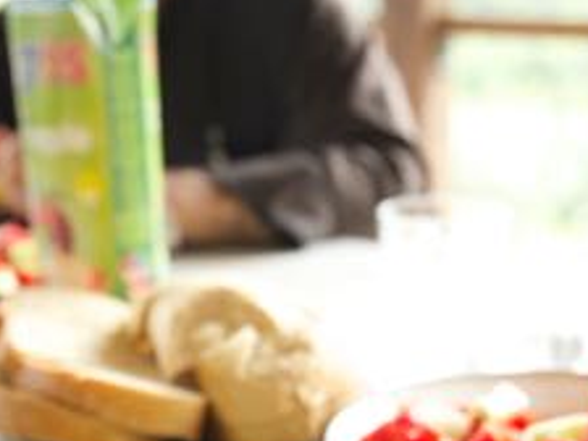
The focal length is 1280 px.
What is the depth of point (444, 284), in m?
1.285
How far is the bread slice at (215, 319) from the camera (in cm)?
103.7
